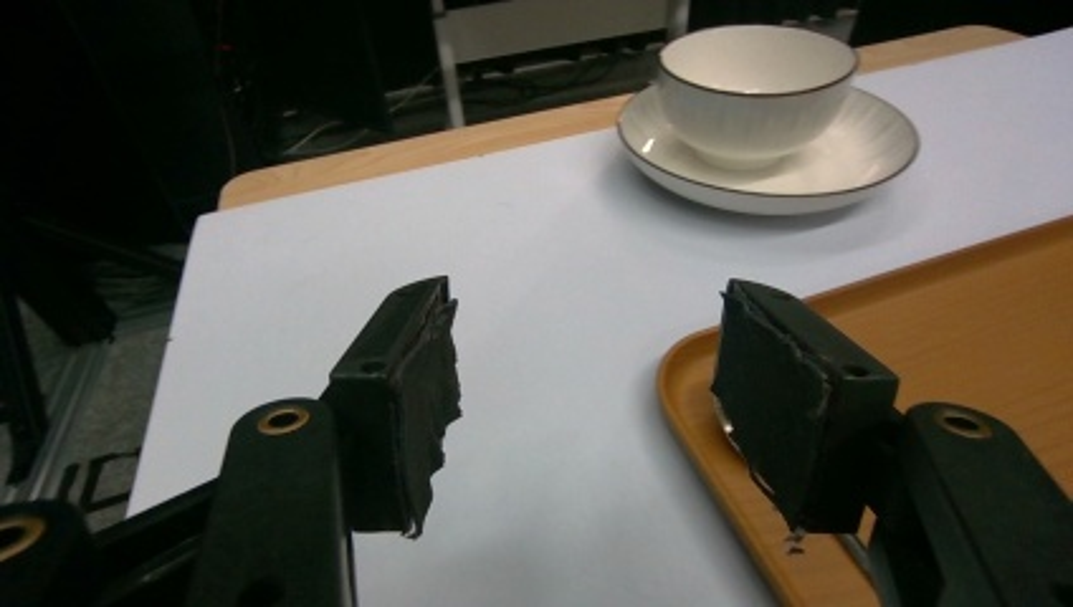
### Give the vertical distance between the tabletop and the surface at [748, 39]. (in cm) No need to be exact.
Its height is 7 centimeters.

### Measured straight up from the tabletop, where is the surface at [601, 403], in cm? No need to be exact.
Its height is 0 centimeters.

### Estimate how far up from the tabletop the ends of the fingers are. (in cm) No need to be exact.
The drop is 11 centimeters.

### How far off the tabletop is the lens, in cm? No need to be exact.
The camera is at 20 centimeters.

